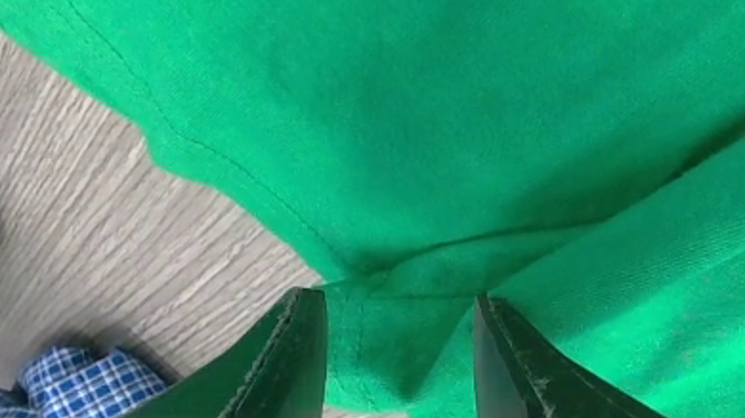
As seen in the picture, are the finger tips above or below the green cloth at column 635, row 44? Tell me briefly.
In the picture, the finger tips are below the green cloth at column 635, row 44.
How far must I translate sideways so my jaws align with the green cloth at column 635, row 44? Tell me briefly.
Estimate: 4.1 cm right.
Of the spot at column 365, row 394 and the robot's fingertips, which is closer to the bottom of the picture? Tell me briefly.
The spot at column 365, row 394 is nearer the bottom of the picture than the robot's fingertips.
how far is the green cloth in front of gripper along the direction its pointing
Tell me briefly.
Around 2.3 cm to go.
